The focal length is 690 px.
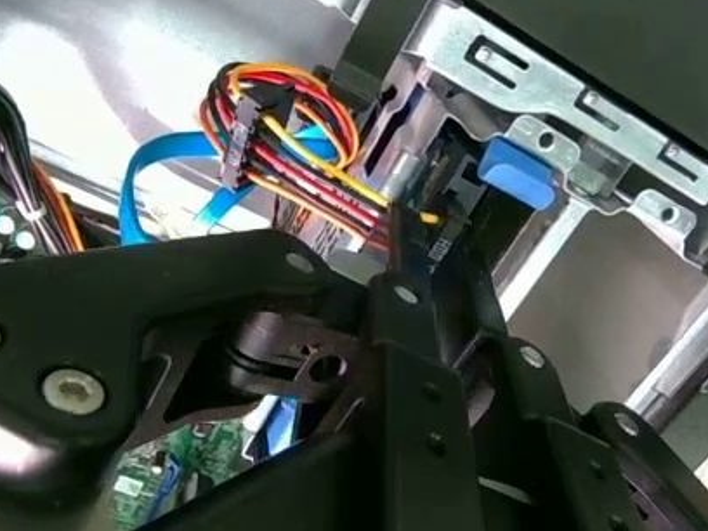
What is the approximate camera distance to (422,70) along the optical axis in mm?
182

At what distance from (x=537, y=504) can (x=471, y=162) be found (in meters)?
0.083

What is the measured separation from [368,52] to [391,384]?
6.4 centimetres

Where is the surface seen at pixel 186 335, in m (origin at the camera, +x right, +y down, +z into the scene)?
(-0.023, 0.010, 0.096)

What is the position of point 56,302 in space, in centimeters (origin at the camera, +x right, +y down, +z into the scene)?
(-3.5, 0.4, 8.2)

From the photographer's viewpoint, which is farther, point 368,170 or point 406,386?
point 368,170

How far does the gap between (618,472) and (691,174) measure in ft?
0.239

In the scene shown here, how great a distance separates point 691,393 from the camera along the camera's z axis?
6.37 inches

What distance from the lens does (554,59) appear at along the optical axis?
0.128 m

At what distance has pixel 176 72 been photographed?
289mm

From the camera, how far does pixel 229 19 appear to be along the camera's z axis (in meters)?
0.281

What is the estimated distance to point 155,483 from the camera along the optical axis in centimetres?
36.0

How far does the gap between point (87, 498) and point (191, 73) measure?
0.798 ft

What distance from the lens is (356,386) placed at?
100mm

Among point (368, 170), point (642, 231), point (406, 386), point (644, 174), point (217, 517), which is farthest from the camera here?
point (642, 231)

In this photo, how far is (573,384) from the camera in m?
0.227

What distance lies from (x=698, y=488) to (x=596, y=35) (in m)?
0.080

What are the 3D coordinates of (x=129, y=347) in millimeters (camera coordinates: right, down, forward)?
(-26, 10, 81)

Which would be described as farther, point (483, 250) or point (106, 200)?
point (106, 200)

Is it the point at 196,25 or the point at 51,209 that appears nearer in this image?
the point at 51,209

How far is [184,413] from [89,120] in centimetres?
21.8

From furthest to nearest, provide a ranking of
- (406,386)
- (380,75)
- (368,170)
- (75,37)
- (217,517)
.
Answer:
(75,37), (368,170), (380,75), (406,386), (217,517)

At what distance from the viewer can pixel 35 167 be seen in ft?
0.772
